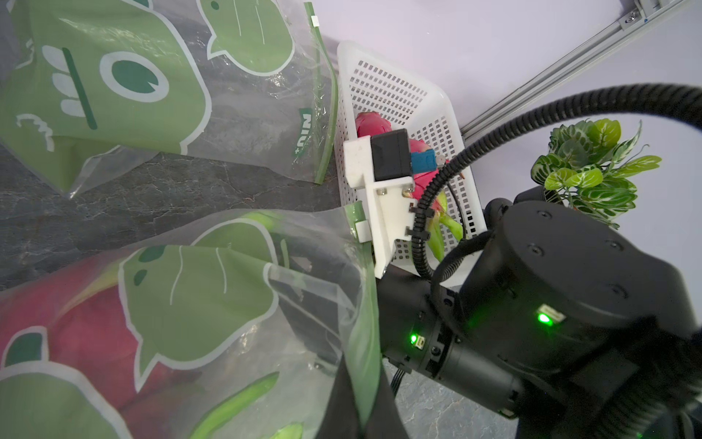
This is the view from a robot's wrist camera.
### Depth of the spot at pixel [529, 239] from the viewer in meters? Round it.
0.10 m

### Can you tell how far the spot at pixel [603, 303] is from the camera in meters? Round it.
0.08 m

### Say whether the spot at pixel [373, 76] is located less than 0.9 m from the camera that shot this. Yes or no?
yes

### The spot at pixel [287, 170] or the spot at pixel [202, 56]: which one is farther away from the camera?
the spot at pixel [287, 170]

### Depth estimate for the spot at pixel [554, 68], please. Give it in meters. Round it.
0.58 m

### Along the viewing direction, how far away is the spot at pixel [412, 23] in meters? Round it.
0.45 m

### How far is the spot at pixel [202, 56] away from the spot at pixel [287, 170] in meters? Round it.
0.15 m

